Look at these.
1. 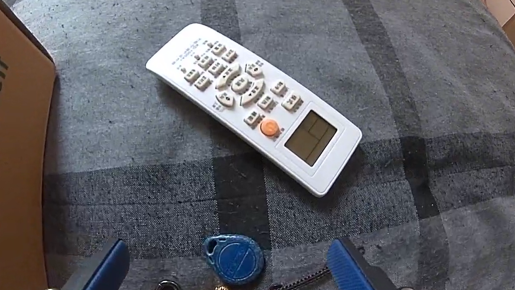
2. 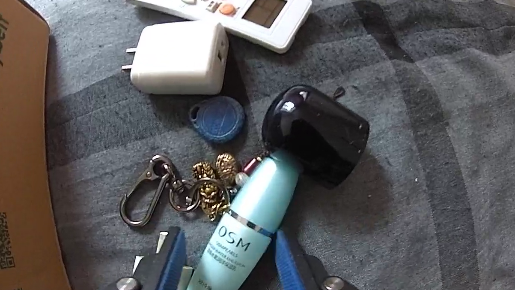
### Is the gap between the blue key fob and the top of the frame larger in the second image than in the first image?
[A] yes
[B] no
B

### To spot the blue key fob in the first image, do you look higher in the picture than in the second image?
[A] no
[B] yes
A

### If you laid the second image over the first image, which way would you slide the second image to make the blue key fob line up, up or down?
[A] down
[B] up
A

